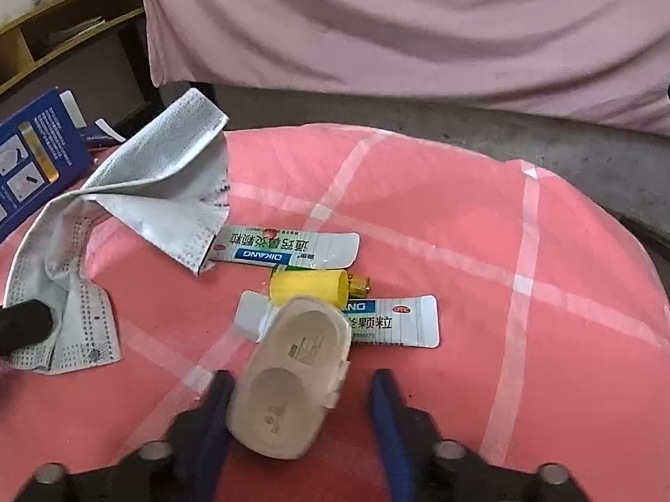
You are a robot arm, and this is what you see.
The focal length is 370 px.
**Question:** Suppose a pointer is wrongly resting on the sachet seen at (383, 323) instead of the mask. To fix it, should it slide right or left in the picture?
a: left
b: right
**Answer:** a

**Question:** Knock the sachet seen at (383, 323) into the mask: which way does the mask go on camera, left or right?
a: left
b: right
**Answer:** a

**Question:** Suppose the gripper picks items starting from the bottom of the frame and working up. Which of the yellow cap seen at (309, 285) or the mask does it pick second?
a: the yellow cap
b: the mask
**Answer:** b

